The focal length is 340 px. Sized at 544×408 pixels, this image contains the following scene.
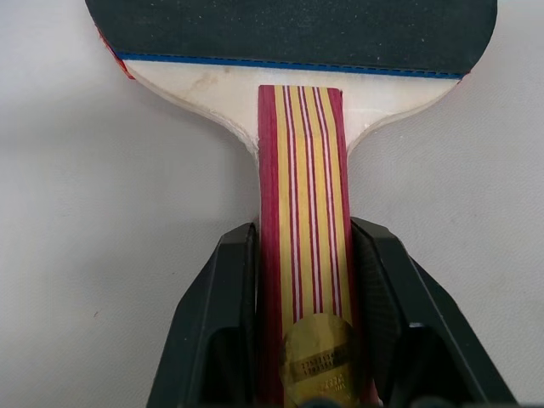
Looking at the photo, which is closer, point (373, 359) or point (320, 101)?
point (373, 359)

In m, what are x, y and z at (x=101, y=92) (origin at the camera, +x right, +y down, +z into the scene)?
(-0.062, -0.041, 0.123)

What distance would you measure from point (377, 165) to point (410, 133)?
0.020m

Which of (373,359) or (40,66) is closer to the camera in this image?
(373,359)

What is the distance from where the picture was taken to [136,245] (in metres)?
0.106

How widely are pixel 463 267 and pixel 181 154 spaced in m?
0.103

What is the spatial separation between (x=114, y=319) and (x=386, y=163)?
104 millimetres

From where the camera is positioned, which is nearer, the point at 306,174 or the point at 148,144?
the point at 306,174

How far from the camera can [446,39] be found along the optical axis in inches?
4.44

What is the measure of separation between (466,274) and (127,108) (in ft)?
0.432

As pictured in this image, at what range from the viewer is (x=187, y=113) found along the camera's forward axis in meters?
0.123

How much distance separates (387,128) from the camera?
12.6 cm

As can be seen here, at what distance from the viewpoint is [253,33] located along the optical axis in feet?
0.354

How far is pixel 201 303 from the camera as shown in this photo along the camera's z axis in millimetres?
63

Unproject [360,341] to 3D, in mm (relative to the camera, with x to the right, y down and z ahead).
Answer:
(21, 30, 74)

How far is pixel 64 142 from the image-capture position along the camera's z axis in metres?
0.117

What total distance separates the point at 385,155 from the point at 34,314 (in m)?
0.126

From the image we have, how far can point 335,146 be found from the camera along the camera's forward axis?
0.093 meters

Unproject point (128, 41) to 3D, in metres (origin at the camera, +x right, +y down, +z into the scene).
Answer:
(-0.044, -0.051, 0.104)

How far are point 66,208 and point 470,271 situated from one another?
0.135 meters

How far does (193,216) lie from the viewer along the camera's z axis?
110mm
